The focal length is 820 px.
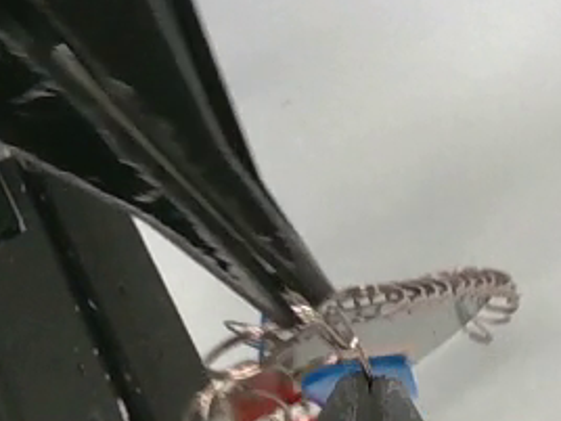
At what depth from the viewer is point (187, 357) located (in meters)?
0.393

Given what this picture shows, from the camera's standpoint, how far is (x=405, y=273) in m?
0.387

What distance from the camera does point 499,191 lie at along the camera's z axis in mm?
395

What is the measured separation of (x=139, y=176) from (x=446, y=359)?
0.257 m

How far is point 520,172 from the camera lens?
39.7cm

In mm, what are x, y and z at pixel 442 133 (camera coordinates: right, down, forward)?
(82, -39, 411)

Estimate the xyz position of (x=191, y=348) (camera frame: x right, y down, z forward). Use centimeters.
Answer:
(-4.2, 6.6, 39.4)

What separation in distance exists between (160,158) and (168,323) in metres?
0.270

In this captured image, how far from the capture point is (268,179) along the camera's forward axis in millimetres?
417

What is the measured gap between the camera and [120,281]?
41.5 centimetres

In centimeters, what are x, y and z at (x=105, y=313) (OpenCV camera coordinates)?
(-8.4, 5.1, 41.0)

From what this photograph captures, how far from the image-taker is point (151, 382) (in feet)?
1.285

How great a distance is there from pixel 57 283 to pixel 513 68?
252 millimetres

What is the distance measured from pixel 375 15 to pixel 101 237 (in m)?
0.183

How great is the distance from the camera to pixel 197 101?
14.0 centimetres

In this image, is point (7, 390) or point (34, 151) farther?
point (7, 390)

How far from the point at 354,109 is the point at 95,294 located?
15.9 centimetres

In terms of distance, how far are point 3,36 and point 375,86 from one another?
0.317 m

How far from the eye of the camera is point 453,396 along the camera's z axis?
0.361m
